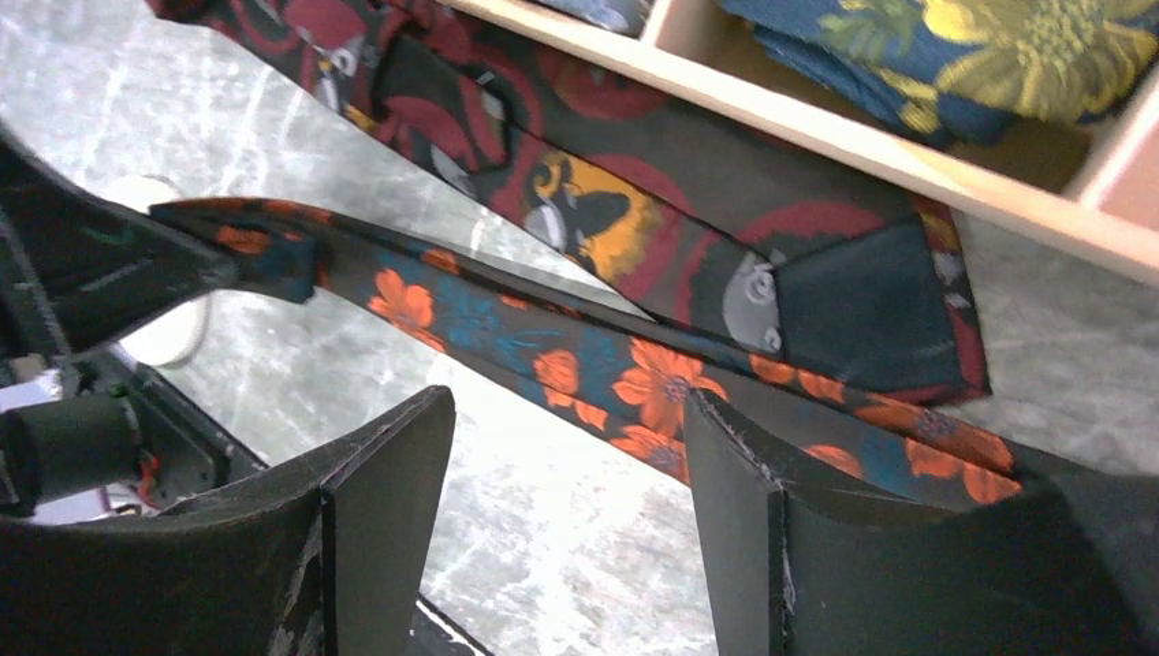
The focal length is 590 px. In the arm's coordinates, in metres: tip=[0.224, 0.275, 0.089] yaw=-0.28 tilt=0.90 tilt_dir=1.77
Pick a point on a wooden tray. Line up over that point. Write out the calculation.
Wooden tray: at (1105, 238)
Going straight down, the gripper lands at: (667, 362)
Error right in the image ≈ 0.108 m
Error up in the image ≈ 0.039 m
Image right, in the arm's axes = (cos(yaw), sin(yaw)) = (cos(-0.28), sin(-0.28)) = (0.961, -0.276)
Image up, in the arm's axes = (-sin(yaw), cos(yaw)) = (0.276, 0.961)
Move = error right * image right + error up * image up = 0.108 * (0.961, -0.276) + 0.039 * (0.276, 0.961) = (0.115, 0.008) m
Goal = tip + move = (0.224, 0.275) + (0.115, 0.008) = (0.339, 0.283) m
Distance to move = sqrt(0.115^2 + 0.008^2) = 0.115 m
Lined up before the move (within 0.02 m)? 0.115 >= 0.02, so no
